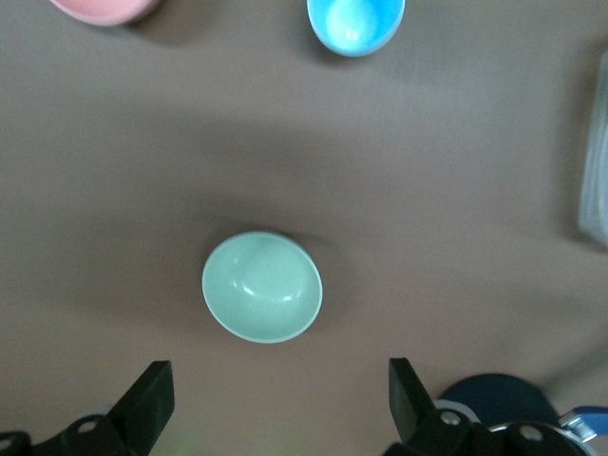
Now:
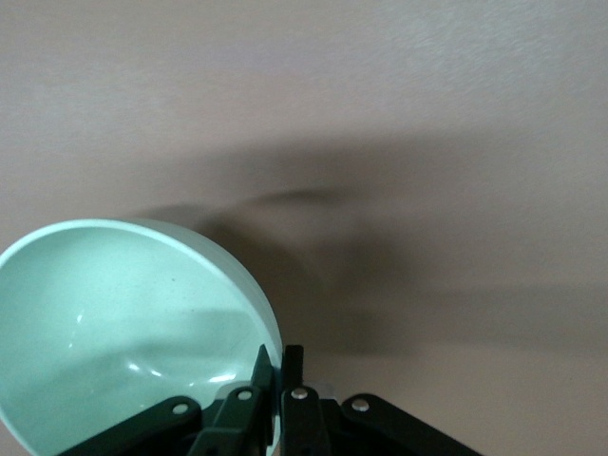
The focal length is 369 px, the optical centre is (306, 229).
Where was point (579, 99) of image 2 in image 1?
[411, 236]
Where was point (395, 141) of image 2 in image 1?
[350, 228]
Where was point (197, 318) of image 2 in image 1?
[247, 273]
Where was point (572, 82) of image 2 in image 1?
[411, 230]
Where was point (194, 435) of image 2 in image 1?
on the gripper
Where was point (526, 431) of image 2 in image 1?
[363, 350]
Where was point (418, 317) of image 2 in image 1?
[337, 295]
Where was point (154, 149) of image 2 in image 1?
[250, 195]
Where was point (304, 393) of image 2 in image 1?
on the gripper
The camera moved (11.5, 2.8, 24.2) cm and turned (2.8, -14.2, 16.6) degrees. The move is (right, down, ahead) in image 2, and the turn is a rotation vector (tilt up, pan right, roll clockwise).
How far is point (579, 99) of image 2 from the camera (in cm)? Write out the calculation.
Match in image 1: (411, 236)
Lens distortion: small
With the camera's turn undone = (411, 236) rotated by (-2.8, 14.2, -16.6) degrees = (518, 208)
Disparity in y = 208 - 99 = 109 px
Pixels from centre = 208 - 229 = -21 px
Depth = (focal length * move down - pixels from centre * move ahead) / disparity = (369 * 2.8 - (-21) * 24.2) / 109 = (1033.2 - (-508.2)) / 109 = 1541.4 / 109 = 14.1 cm
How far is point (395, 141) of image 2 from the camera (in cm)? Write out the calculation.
Match in image 1: (350, 228)
Lens distortion: small
With the camera's turn undone = (350, 228) rotated by (-2.8, 14.2, -16.6) degrees = (447, 219)
Disparity in y = 219 - 141 = 78 px
Pixels from centre = 219 - 229 = -10 px
Depth = (focal length * move down - pixels from centre * move ahead) / disparity = (369 * 2.8 - (-10) * 24.2) / 78 = (1033.2 - (-242)) / 78 = 1275.2 / 78 = 16.3 cm
